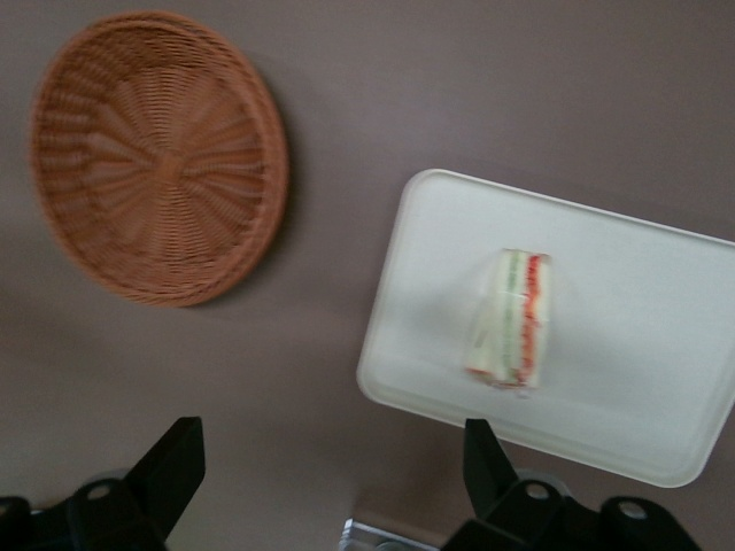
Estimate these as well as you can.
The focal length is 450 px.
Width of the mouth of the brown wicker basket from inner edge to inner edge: 27 centimetres
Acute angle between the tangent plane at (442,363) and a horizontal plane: 1 degree
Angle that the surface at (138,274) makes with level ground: 55 degrees
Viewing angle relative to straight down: 13 degrees
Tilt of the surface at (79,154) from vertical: 48 degrees
